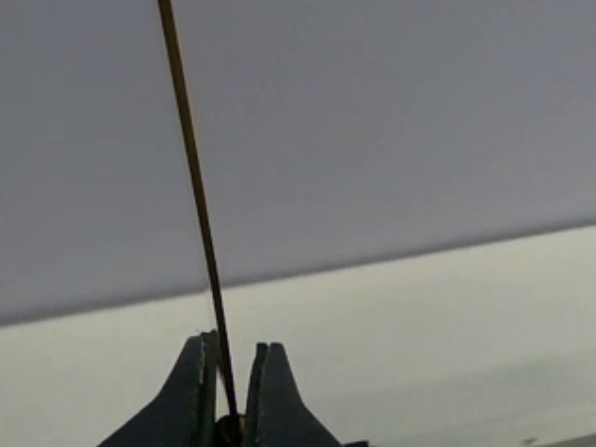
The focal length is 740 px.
Judging by eye, the spot at pixel 448,419 is 0.363 metres from the camera.
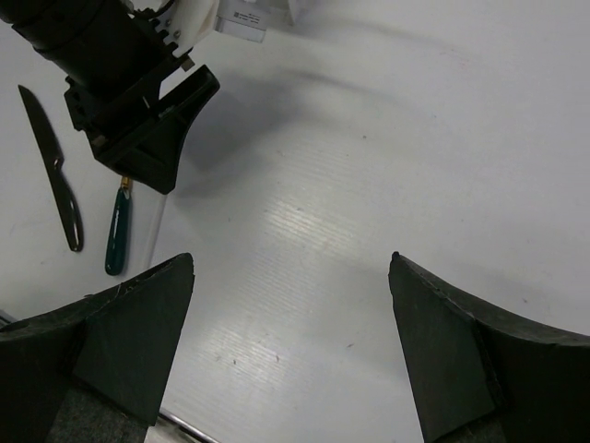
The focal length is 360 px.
Judging by eye, the spot at pixel 254,267 is 0.312 metres from the camera.
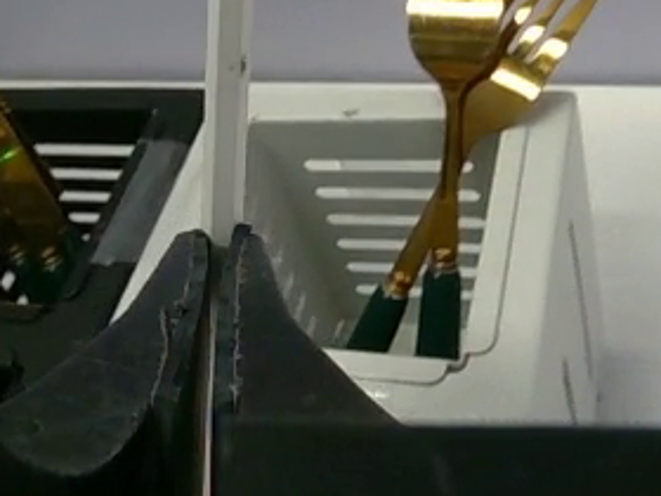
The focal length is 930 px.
Judging by eye, the spot at pixel 270,220 is 0.278 metres from the camera.
